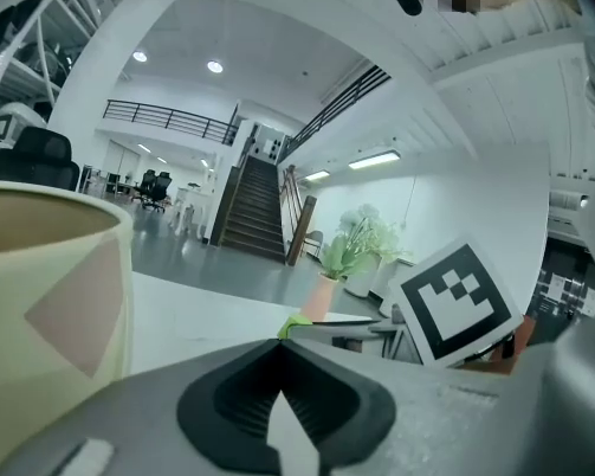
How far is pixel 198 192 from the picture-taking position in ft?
7.960

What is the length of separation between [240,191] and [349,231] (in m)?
3.948

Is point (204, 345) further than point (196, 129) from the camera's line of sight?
No

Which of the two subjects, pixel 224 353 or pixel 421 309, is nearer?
pixel 224 353

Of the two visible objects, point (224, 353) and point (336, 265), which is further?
point (336, 265)

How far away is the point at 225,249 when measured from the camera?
266.4cm

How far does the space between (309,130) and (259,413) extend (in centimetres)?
524.8

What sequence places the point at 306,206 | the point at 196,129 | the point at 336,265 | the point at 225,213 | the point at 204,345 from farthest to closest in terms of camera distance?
the point at 196,129 → the point at 306,206 → the point at 225,213 → the point at 336,265 → the point at 204,345

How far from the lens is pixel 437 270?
98mm

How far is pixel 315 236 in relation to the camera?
4298mm

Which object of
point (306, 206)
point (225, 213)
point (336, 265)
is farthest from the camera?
point (306, 206)

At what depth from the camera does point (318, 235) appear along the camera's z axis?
4.294m

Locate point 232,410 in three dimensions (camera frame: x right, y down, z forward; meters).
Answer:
(-0.025, 0.071, 0.051)

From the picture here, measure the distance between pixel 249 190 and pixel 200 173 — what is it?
113.34 inches

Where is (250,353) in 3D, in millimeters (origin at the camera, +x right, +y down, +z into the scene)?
(-22, 57, 75)

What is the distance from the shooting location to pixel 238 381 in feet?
0.191

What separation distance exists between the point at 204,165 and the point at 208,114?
5.968 feet

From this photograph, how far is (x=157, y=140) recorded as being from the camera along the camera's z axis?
434.2cm

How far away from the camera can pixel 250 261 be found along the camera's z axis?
2.531 m

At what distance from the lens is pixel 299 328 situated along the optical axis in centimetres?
16.0

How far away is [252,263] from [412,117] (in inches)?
116.93

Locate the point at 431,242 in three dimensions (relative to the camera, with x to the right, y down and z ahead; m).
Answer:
(1.781, 0.031, 2.131)

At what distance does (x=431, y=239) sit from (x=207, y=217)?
3233mm
